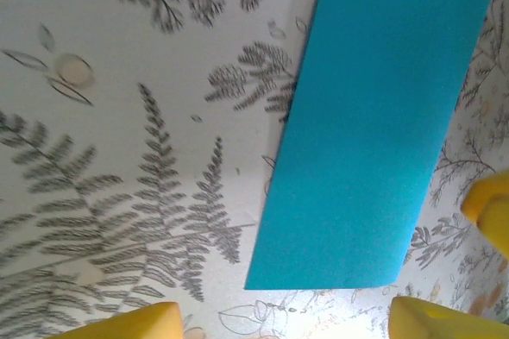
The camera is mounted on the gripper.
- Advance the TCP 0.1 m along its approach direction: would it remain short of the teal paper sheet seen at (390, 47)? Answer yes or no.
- no
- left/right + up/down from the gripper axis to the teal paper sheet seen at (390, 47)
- right 0.045 m, then up 0.065 m
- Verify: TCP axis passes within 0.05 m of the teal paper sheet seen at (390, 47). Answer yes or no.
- no
